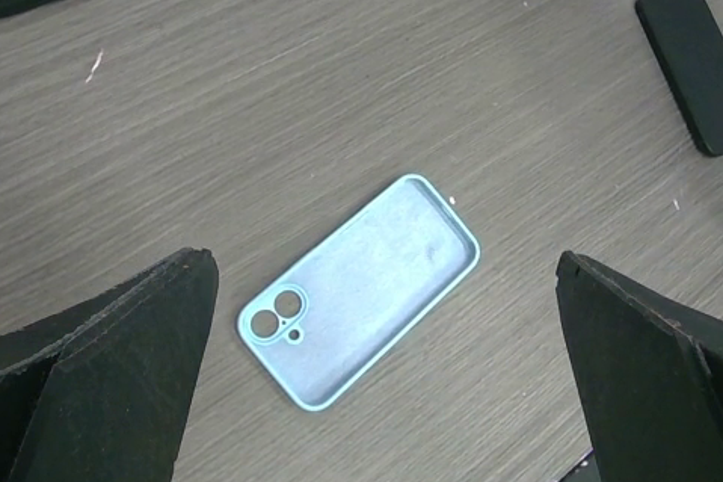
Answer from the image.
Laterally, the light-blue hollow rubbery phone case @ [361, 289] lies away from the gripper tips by 1.9 cm to the left.
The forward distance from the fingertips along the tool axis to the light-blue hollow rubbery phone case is 10.7 cm.
